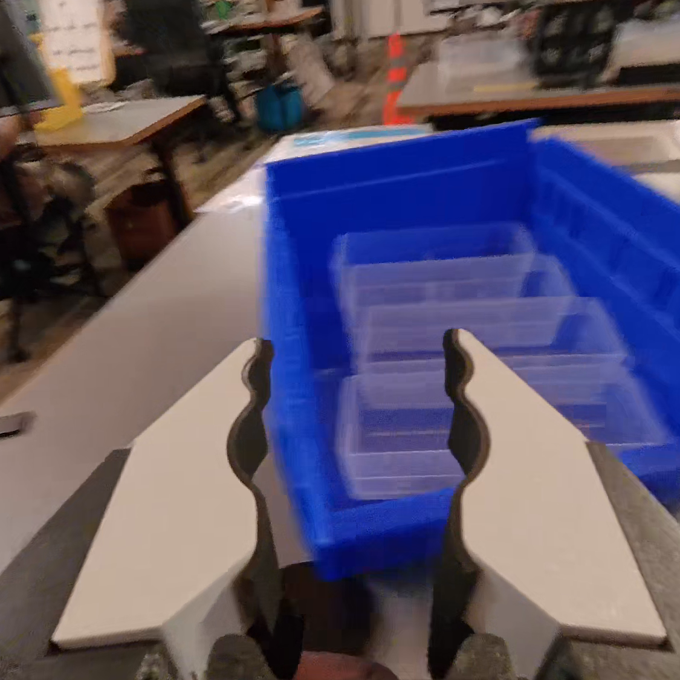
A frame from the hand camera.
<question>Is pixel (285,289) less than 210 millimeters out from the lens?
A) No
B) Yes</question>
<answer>A</answer>
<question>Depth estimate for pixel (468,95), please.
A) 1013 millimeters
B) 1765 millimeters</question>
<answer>B</answer>
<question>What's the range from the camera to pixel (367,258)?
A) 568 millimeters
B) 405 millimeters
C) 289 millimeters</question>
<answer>B</answer>
